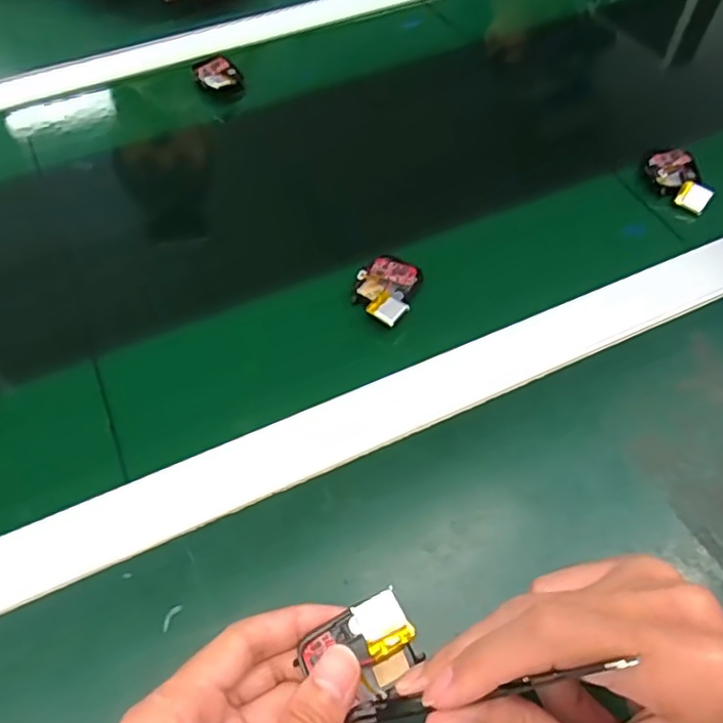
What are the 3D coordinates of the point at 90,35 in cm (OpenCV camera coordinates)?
(-27.8, -33.4, 63.4)

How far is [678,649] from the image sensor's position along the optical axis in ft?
0.582

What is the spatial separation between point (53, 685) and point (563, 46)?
1335 mm

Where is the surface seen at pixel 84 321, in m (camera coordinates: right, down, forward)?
(-0.416, -0.060, 0.911)

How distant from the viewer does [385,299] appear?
0.395 m

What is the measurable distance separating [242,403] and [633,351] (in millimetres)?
437

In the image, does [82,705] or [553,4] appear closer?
[82,705]

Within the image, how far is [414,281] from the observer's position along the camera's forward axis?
1.343 ft

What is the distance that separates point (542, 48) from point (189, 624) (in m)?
1.275

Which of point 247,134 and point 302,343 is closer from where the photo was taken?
point 302,343

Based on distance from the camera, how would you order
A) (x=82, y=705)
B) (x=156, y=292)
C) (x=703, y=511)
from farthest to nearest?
1. (x=156, y=292)
2. (x=703, y=511)
3. (x=82, y=705)

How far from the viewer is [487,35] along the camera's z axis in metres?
1.250

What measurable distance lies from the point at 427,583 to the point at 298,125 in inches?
41.48

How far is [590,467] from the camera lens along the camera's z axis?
336 mm

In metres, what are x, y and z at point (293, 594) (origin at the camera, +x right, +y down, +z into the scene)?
(-0.035, 0.118, 0.304)

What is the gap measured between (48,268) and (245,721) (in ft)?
2.527

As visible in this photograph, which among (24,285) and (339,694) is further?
(24,285)

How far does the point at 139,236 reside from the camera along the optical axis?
1003mm

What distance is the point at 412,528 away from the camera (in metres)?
0.320

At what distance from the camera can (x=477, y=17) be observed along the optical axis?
122.9cm

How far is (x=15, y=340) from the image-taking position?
82.5 centimetres

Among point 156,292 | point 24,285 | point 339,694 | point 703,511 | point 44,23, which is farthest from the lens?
point 156,292

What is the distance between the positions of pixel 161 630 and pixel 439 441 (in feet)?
0.573
